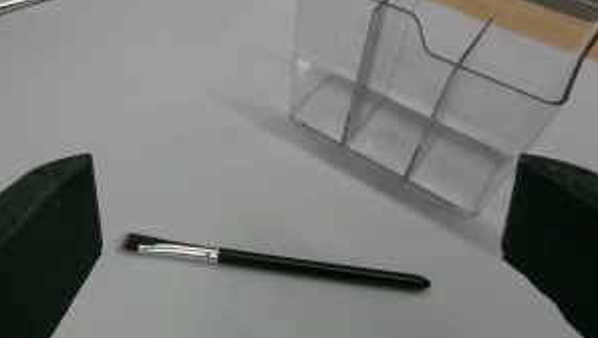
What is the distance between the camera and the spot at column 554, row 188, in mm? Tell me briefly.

The camera is separated from the spot at column 554, row 188 by 83mm.

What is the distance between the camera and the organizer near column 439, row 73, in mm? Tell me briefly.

The camera is separated from the organizer near column 439, row 73 by 196mm.

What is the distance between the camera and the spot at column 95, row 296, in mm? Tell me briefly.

The camera is separated from the spot at column 95, row 296 by 200mm.

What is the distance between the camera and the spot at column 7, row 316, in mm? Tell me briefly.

The camera is separated from the spot at column 7, row 316 by 60mm.

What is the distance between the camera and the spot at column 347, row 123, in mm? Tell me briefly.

The camera is separated from the spot at column 347, row 123 by 253mm.

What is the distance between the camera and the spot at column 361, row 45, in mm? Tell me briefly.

The camera is separated from the spot at column 361, row 45 by 211mm.

